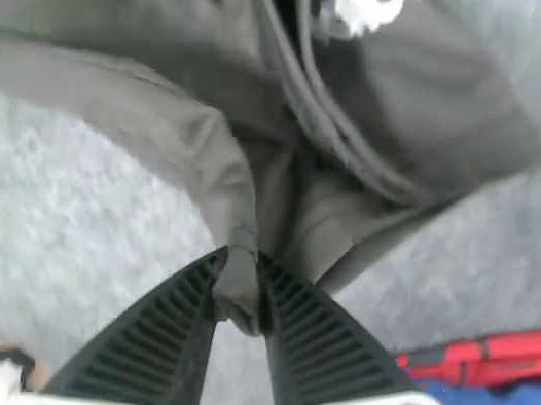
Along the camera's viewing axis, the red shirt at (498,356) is 23.7 centimeters out.
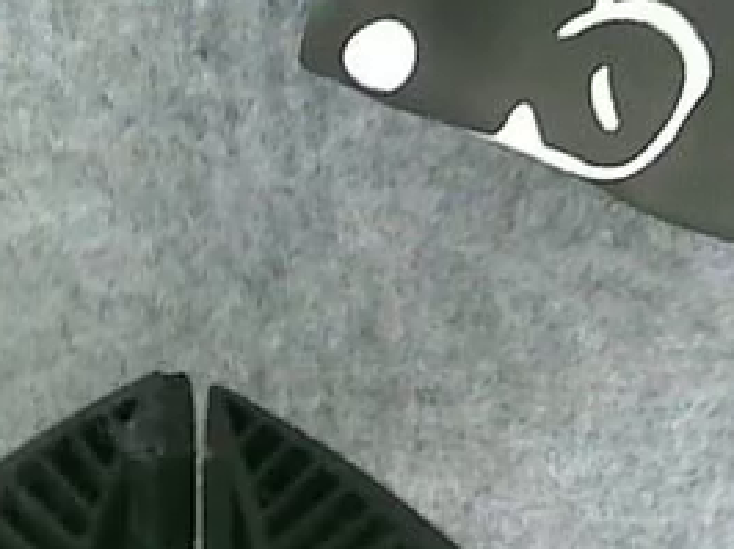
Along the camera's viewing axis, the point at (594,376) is 25.2 centimeters out.
